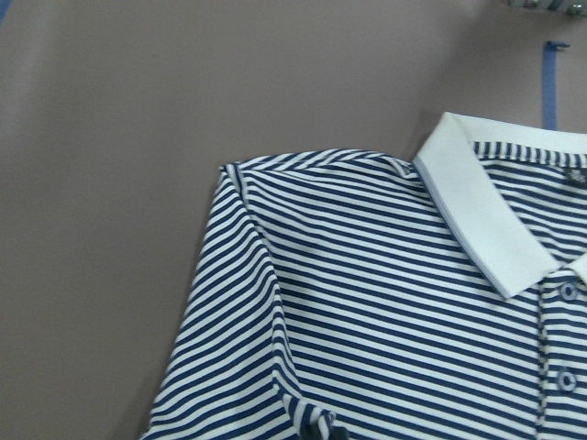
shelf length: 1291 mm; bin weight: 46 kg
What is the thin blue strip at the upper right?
It looks like a strip of blue tape stuck to the surface.

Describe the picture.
A navy and white striped polo shirt with a white collar lies on a plain brownish-grey surface with bits of blue tape on it.

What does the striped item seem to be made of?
Knit fabric, perhaps cotton

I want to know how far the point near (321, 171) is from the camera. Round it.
Estimated at 11 inches.

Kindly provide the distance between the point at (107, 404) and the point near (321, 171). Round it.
Best guess: 7 inches.

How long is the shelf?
The shelf is 1291 mm long.

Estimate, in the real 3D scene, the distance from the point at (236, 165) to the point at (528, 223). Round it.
Just about 7 inches.

